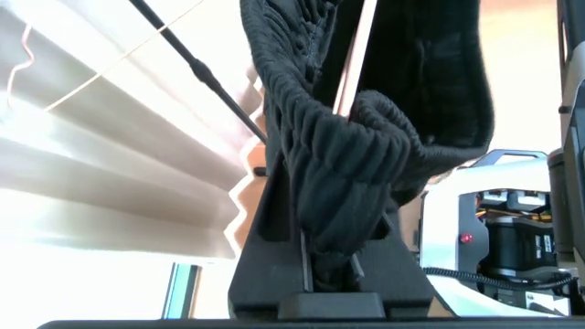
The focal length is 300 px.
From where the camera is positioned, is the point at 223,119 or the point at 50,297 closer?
the point at 50,297

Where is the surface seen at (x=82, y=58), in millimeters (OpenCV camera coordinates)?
(-457, -235, 643)

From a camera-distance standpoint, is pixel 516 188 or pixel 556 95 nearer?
pixel 516 188

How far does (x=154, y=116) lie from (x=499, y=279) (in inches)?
43.56

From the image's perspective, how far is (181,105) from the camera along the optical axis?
95.2 cm

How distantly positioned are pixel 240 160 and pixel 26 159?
80.5cm

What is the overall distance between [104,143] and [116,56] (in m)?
0.217

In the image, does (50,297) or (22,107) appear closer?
(22,107)

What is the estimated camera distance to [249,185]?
4.704 ft

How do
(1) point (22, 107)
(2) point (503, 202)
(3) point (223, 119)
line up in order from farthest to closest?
(3) point (223, 119), (2) point (503, 202), (1) point (22, 107)

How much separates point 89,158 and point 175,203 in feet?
1.095

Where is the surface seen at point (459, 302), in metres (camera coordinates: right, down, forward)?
(0.488, 0.400, 0.849)

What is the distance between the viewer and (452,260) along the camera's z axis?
879 millimetres

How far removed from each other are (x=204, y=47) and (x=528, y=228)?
1.164 metres

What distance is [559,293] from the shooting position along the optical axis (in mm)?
784

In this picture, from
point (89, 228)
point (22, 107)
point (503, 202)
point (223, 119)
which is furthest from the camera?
point (223, 119)

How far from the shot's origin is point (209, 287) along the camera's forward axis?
137.8cm

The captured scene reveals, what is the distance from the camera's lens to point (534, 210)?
90.1cm

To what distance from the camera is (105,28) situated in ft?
2.202

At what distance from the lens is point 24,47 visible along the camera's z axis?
53.5 centimetres

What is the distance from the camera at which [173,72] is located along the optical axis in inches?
35.11

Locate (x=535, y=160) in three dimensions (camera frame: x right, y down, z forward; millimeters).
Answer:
(706, -13, 846)

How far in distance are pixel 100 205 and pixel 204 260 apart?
20.94 inches
